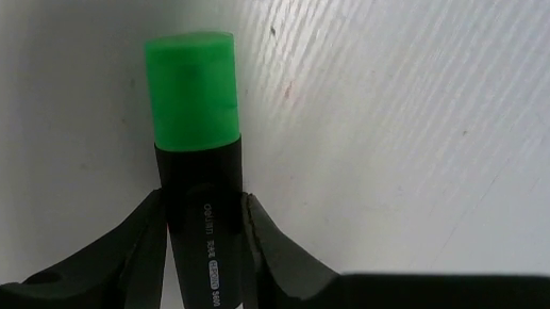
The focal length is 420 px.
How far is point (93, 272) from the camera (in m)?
0.078
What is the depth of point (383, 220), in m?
0.165
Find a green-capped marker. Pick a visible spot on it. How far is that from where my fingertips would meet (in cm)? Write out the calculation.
Where the fingertips would meet: at (204, 202), depth ~ 14.9 cm
Green-capped marker: at (190, 66), depth ~ 11.8 cm
Ahead = object depth - fingertip depth = 11.8 - 14.9 = -3.1 cm
Right of the fingertips ~ -0.3 cm
Down from the fingertips ~ -4.2 cm
Straight-line distance = sqrt(ahead**2 + right**2 + down**2) = sqrt((-3.1)**2 + (-0.3)**2 + (-4.2)**2) = 5.2 cm
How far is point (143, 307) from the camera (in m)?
0.094
